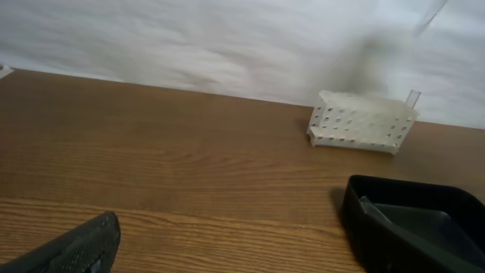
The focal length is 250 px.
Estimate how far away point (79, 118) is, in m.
0.455
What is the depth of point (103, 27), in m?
0.557
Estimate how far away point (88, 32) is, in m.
0.563
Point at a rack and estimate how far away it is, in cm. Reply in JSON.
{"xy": [356, 123], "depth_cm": 46.5}
